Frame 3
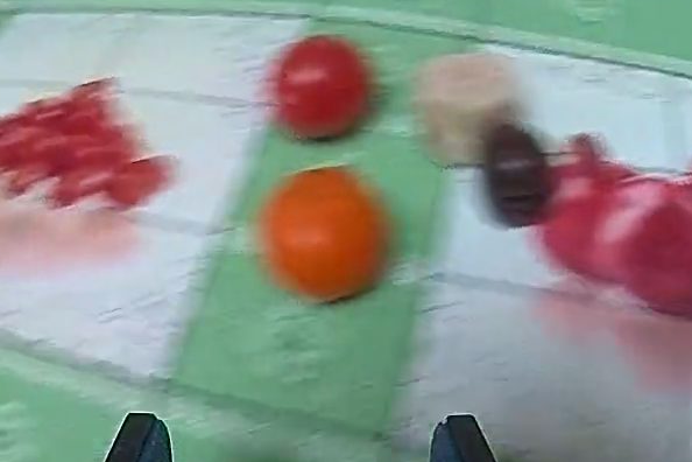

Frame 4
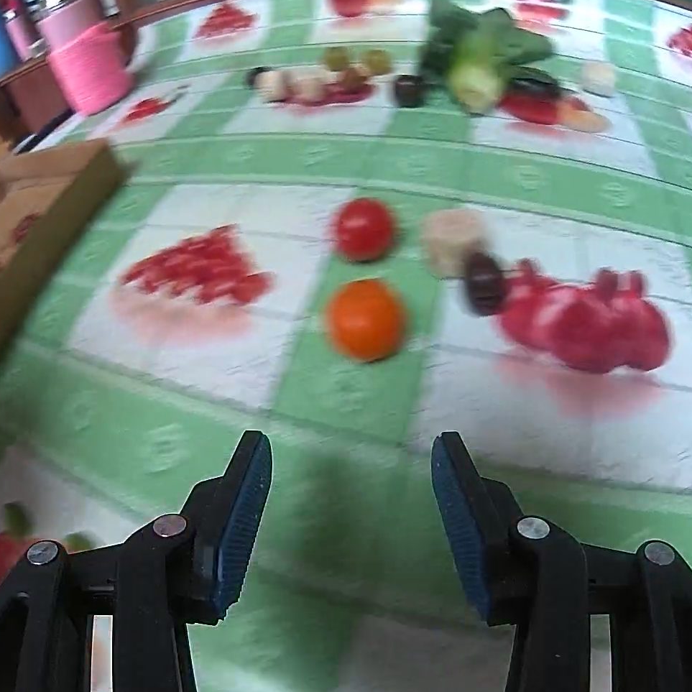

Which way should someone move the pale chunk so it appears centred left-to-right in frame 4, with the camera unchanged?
left
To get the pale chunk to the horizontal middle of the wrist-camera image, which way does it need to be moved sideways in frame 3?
left
